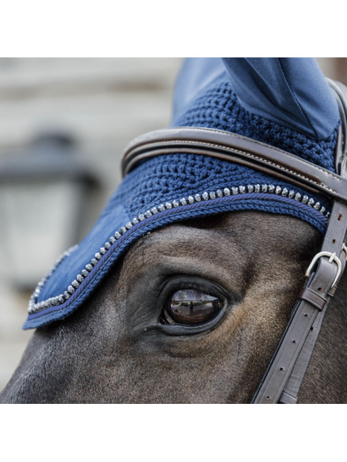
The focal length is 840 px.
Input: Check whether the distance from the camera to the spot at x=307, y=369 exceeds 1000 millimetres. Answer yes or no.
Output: no
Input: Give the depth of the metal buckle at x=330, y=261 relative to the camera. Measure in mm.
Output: 562 millimetres
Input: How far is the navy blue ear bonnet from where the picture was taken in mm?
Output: 585 millimetres
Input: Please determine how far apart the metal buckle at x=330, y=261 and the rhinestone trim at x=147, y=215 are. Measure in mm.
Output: 128 millimetres
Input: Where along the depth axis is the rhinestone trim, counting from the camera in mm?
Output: 580 millimetres
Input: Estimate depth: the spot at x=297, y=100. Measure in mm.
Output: 564 millimetres
